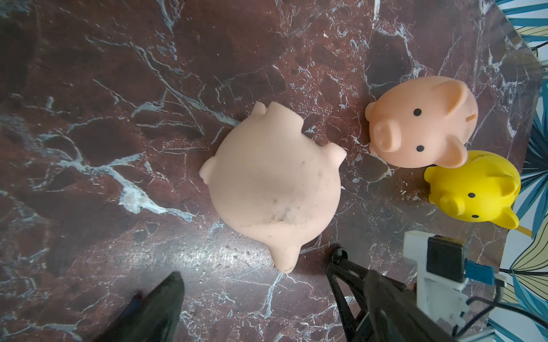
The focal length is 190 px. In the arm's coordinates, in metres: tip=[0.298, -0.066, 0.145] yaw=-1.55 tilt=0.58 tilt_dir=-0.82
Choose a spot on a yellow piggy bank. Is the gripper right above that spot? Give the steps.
Yellow piggy bank: at (474, 191)
Spot straight below the gripper: (243, 238)
Offset right in the image ≈ 0.351 m
Offset up in the image ≈ 0.001 m
Image right, in the arm's axes = (cos(yaw), sin(yaw)) = (cos(-1.55), sin(-1.55)) = (0.021, -1.000)
Image up, in the arm's axes = (-sin(yaw), cos(yaw)) = (1.000, 0.021)
Move = offset right · image right + offset up · image up = 0.351 · (0.021, -1.000) + 0.001 · (1.000, 0.021) = (0.008, -0.351) m
New position = tip + move = (0.298, -0.066) + (0.008, -0.351) = (0.306, -0.417) m
Length of the move = √(0.008² + (-0.351)²) = 0.351 m
Lined up (within 0.02 m)? 0.351 ≥ 0.02, so no
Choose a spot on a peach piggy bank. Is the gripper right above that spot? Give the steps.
Peach piggy bank: at (423, 116)
Spot straight below the gripper: (243, 238)
Offset right in the image ≈ 0.193 m
Offset up in the image ≈ 0.091 m
Image right, in the arm's axes = (cos(yaw), sin(yaw)) = (cos(-1.55), sin(-1.55)) = (0.021, -1.000)
Image up, in the arm's axes = (-sin(yaw), cos(yaw)) = (1.000, 0.021)
Move = offset right · image right + offset up · image up = 0.193 · (0.021, -1.000) + 0.091 · (1.000, 0.021) = (0.095, -0.191) m
New position = tip + move = (0.298, -0.066) + (0.095, -0.191) = (0.393, -0.257) m
Length of the move = √(0.095² + (-0.191)²) = 0.213 m
Lined up (within 0.02 m)? 0.213 ≥ 0.02, so no
